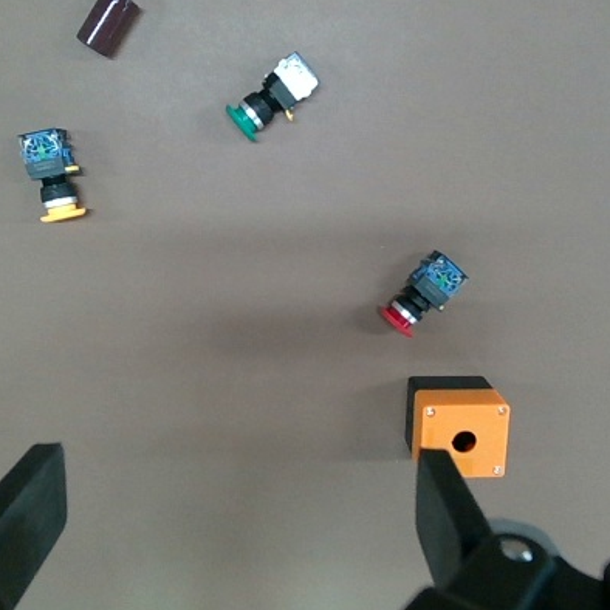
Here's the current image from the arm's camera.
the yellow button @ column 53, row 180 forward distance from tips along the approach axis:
14.4 inches
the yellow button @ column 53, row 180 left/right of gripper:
left
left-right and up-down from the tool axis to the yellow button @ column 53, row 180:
left 7.3 inches and up 2.8 inches
